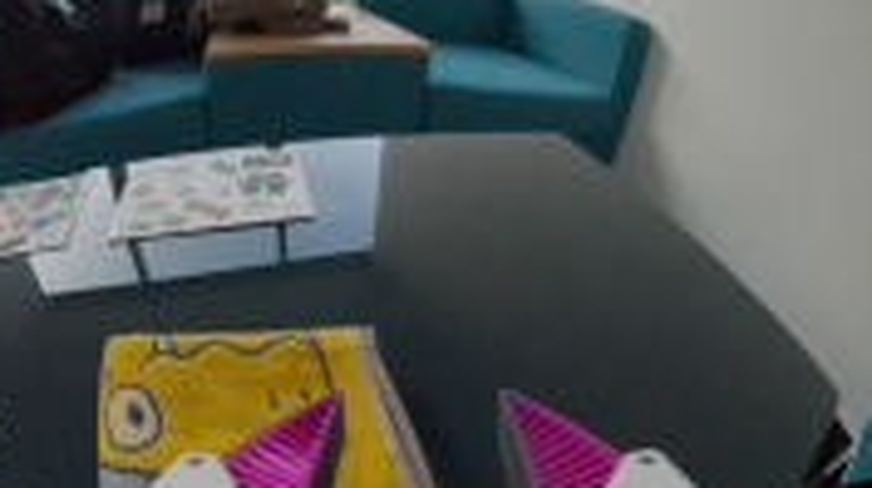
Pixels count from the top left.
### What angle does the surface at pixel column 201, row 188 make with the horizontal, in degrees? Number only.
1

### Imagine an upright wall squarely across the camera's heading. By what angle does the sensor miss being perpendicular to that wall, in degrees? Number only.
54

